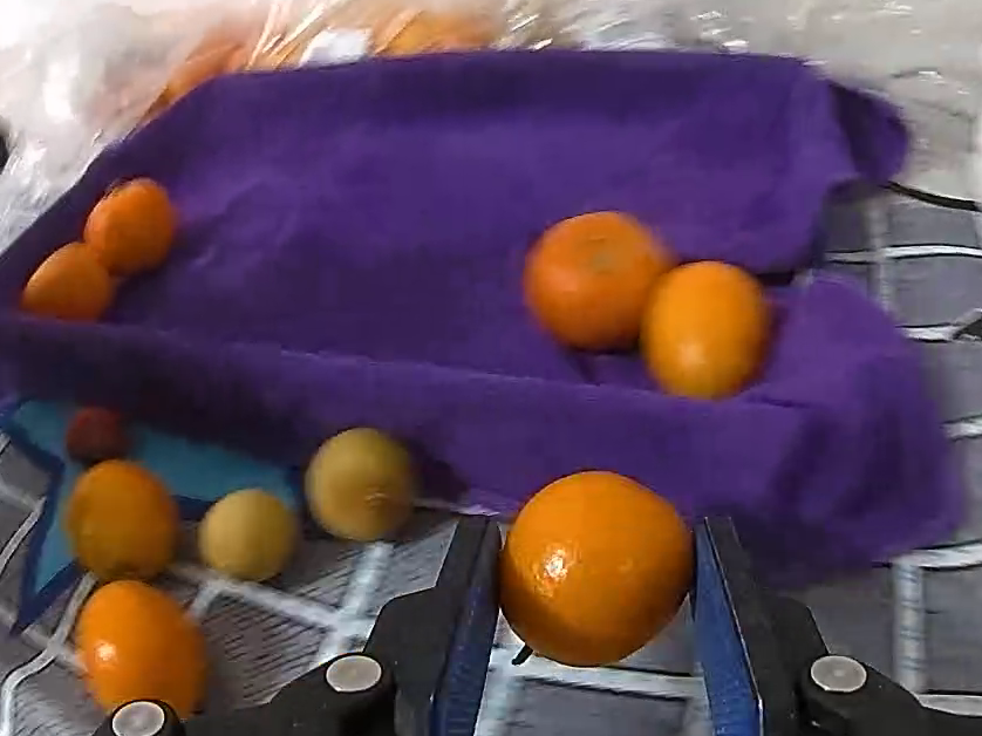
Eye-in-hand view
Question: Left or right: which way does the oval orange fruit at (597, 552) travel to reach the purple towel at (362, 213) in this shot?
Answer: left

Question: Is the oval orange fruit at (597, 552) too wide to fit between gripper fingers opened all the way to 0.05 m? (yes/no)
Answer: no

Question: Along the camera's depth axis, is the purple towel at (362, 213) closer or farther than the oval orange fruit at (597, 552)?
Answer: farther

